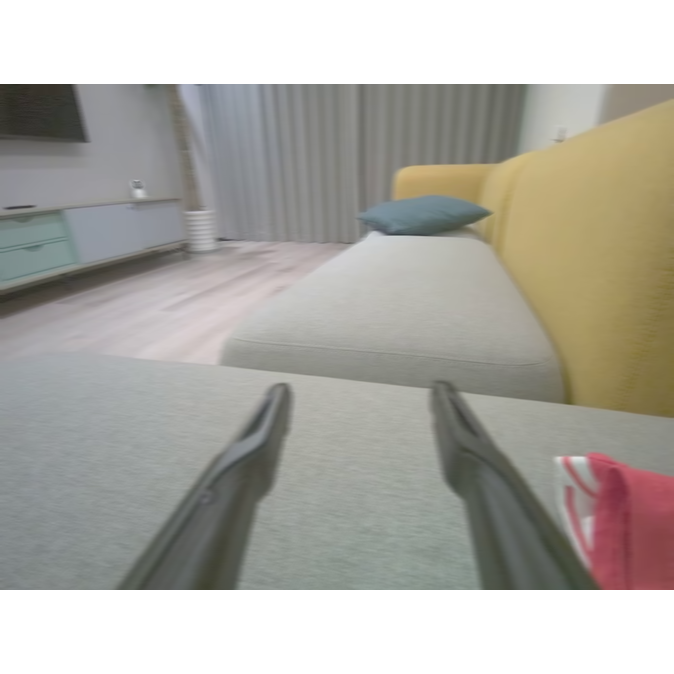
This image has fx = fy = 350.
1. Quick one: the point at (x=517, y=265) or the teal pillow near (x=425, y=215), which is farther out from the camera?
the teal pillow near (x=425, y=215)
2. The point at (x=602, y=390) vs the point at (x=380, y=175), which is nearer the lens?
the point at (x=602, y=390)
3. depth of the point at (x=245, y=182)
about 3.87 meters
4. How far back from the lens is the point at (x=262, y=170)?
about 3.77 meters
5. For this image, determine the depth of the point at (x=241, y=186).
about 3.90 meters
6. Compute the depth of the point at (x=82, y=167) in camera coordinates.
about 2.56 meters
